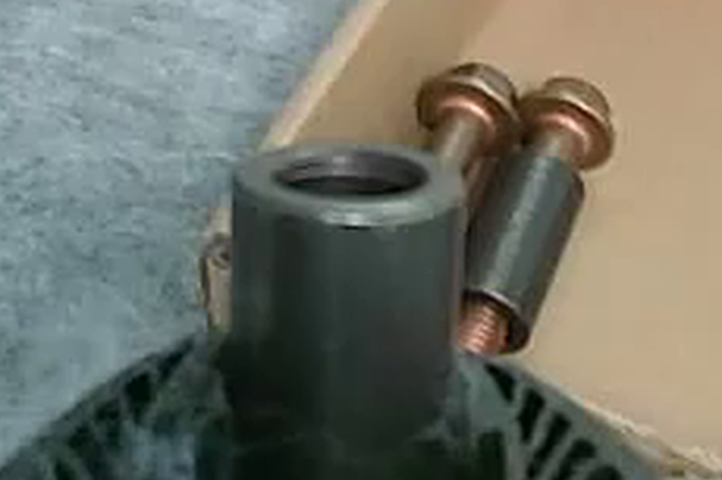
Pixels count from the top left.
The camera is 213 millimetres above the table.
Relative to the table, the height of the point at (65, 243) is 0 millimetres.
